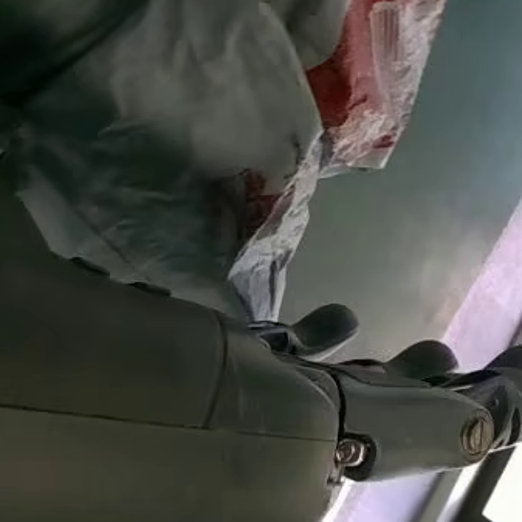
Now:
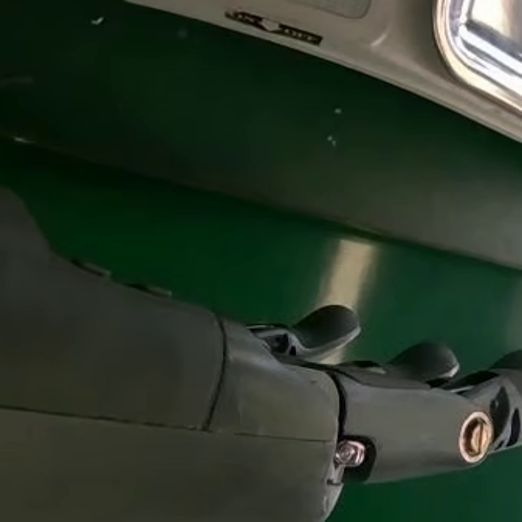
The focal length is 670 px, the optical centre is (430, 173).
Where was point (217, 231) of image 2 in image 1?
out of view
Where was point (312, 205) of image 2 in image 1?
out of view
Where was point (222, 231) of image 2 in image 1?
out of view
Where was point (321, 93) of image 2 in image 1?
out of view
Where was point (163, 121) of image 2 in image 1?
out of view
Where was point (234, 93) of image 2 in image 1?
out of view
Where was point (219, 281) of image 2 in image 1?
out of view
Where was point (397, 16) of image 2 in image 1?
out of view
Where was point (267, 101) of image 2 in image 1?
out of view
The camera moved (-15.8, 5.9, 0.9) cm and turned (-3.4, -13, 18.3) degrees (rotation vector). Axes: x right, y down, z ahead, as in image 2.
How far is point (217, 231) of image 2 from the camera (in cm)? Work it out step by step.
Same point in image 1: out of view, so can't triangulate
Depth ≈ 26.9 cm
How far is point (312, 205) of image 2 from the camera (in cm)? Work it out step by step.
Same point in image 1: out of view, so can't triangulate
Depth ≈ 28.4 cm
